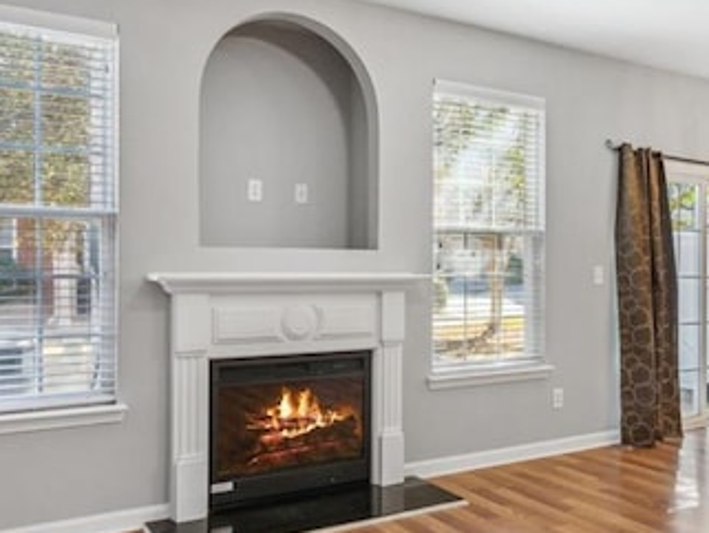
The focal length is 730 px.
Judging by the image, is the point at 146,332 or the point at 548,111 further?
the point at 548,111

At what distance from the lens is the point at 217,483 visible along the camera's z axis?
3753mm

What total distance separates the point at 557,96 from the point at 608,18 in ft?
2.22

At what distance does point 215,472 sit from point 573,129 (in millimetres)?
3257

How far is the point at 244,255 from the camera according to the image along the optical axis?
390 centimetres

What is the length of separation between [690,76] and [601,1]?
199 centimetres

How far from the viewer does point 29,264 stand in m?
3.42

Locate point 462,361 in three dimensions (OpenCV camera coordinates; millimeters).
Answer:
(695, 606, 4606)

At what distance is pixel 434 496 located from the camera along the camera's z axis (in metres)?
3.96

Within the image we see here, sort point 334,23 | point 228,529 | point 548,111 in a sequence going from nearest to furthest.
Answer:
point 228,529 < point 334,23 < point 548,111

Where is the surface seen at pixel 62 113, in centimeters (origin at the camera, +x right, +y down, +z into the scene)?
(-133, -70, 348)

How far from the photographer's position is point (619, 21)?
4445 millimetres

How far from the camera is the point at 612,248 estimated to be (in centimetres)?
521

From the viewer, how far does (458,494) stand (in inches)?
159

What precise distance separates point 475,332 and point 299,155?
61.9 inches

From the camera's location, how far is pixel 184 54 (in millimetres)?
3733

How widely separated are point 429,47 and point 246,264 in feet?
5.75

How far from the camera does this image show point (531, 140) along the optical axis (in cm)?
488

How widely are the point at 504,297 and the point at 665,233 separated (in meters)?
1.47

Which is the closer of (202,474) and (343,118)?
(202,474)

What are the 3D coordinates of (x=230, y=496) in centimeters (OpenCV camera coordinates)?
(-63, 118, 378)

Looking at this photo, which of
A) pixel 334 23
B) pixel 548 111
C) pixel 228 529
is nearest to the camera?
pixel 228 529

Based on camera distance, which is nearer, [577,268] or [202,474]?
[202,474]
